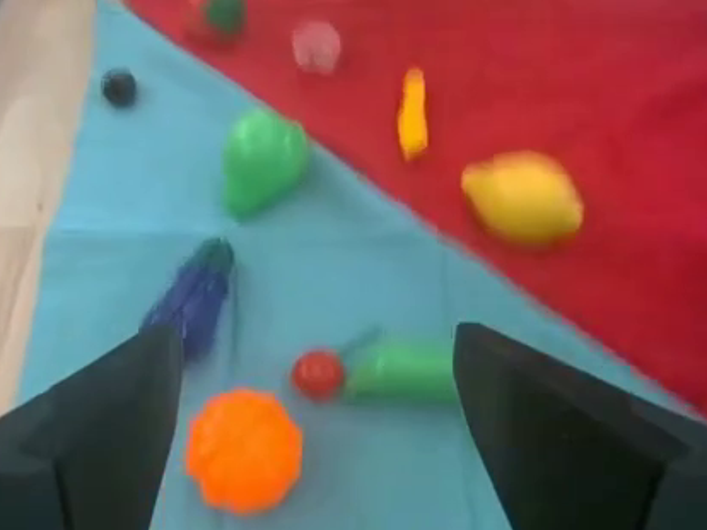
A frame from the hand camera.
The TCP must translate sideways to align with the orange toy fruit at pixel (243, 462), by 2.4 centimetres left.
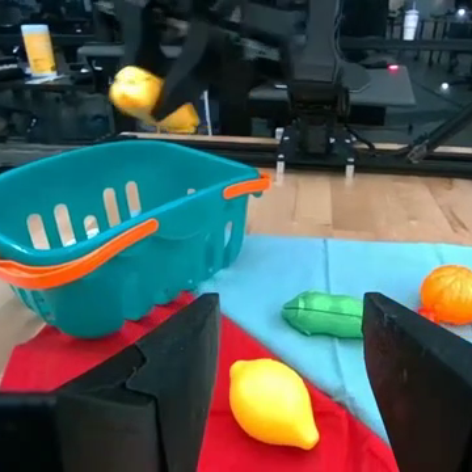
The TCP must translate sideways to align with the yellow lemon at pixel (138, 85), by 9.4 centimetres left.
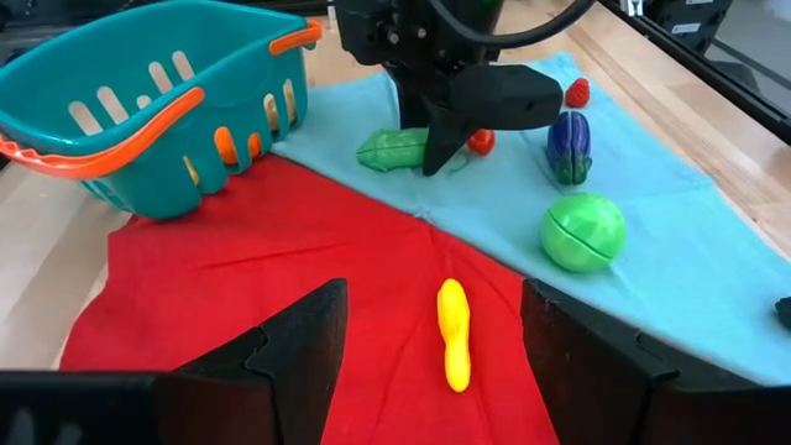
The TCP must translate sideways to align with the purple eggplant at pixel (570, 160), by 12.0 centimetres right.
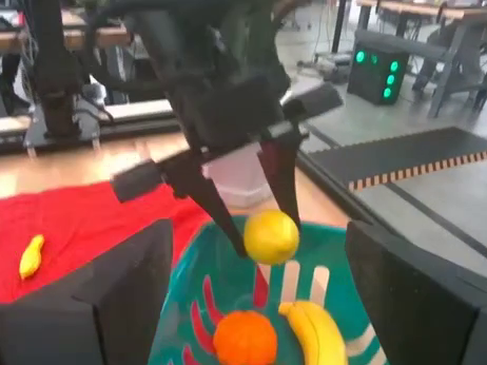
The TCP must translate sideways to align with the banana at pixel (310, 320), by 5.8 centimetres right.
